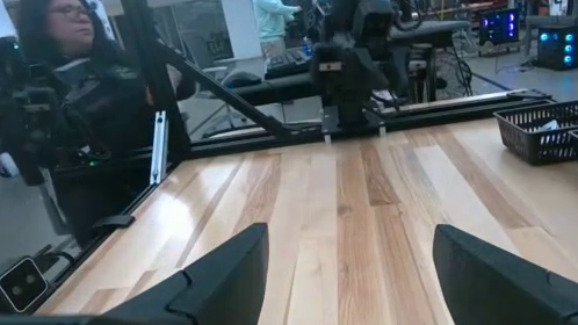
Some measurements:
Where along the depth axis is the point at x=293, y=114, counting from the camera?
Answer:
96.1 centimeters.
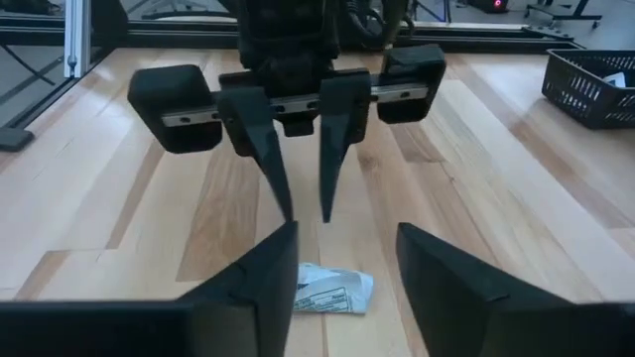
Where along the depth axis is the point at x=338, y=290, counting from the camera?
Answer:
19.2 centimeters.
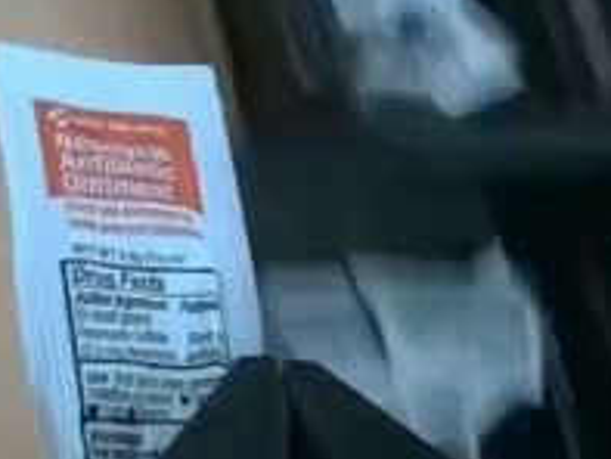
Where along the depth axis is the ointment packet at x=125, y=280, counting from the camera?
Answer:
21.9 centimeters.
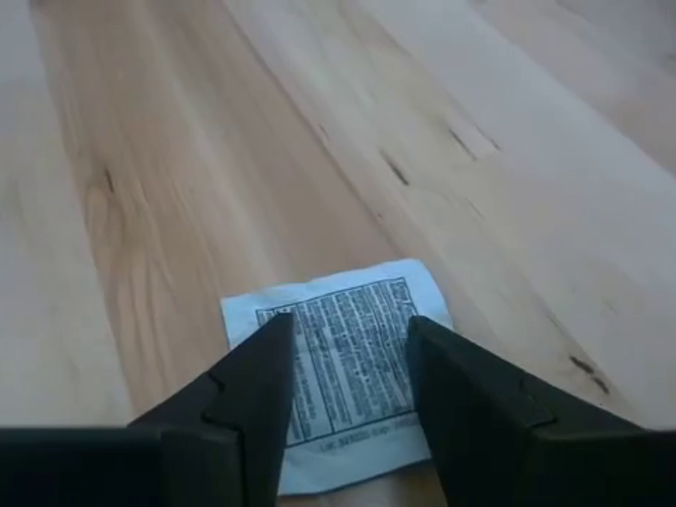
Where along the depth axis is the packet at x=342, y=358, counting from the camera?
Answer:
10.4 centimeters.
